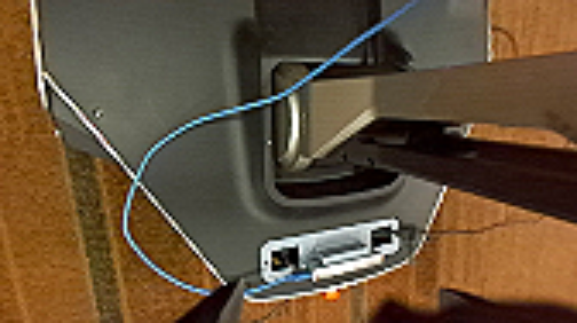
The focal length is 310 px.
- Depth estimate for the spot at (472, 262), please.
Options: 186.2 cm | 301.1 cm | 115.2 cm
- 115.2 cm
- What is the distance between the camera and the spot at (472, 29)?
Options: 30.2 cm | 89.7 cm | 154.7 cm | 52.0 cm
- 52.0 cm
- How far does the camera sit from the spot at (183, 104)?
Options: 14.7 cm | 9.3 cm | 23.1 cm | 36.4 cm
- 36.4 cm
